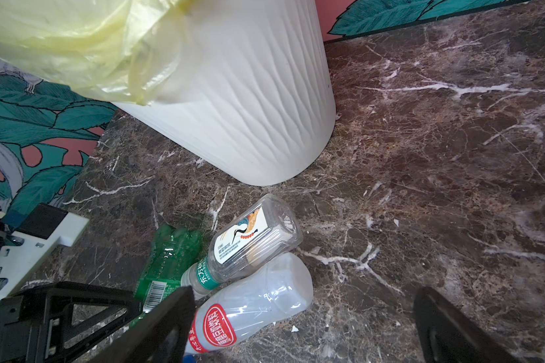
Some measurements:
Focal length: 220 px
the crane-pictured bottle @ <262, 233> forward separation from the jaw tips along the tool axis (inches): 5
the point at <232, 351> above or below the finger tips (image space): below
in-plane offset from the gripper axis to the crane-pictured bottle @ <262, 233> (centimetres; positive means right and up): (-4, -7)
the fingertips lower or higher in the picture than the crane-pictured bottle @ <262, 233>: lower
